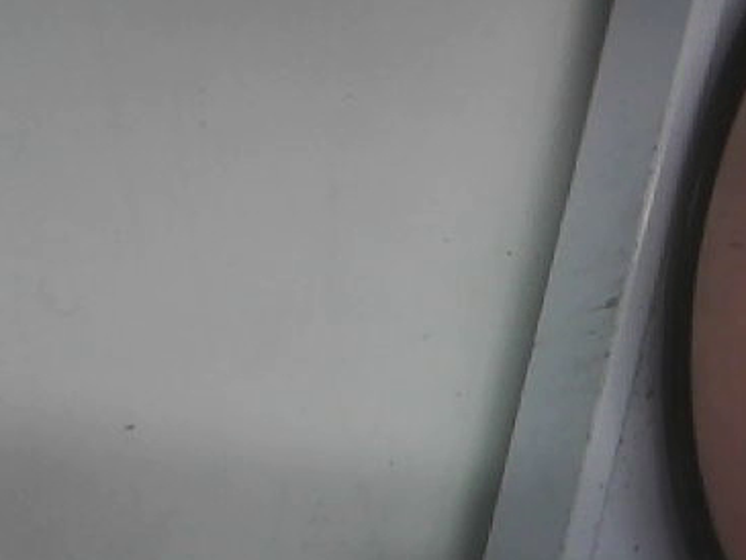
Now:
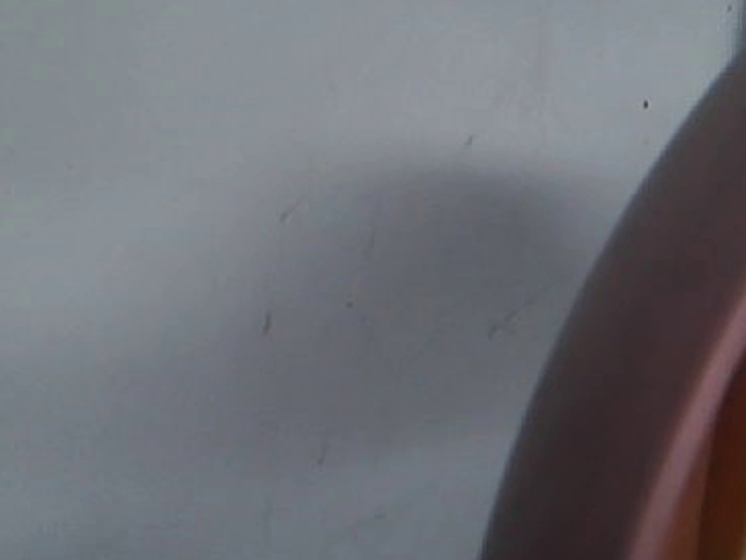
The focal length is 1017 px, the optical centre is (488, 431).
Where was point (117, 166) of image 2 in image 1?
out of view
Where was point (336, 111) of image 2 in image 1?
out of view
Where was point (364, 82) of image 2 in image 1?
out of view
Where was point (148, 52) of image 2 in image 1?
out of view
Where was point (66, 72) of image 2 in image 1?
out of view
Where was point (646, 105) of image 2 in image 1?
out of view
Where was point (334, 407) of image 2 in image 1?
out of view
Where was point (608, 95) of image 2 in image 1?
out of view
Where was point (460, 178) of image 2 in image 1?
out of view
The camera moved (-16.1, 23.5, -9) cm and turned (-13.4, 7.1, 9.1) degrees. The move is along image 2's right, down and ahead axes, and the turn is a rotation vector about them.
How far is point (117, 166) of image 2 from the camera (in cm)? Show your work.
Same point in image 1: out of view, so can't triangulate
Depth by eye ≈ 23.3 cm
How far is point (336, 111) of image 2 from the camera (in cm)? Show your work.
Same point in image 1: out of view, so can't triangulate
Depth by eye ≈ 26.5 cm
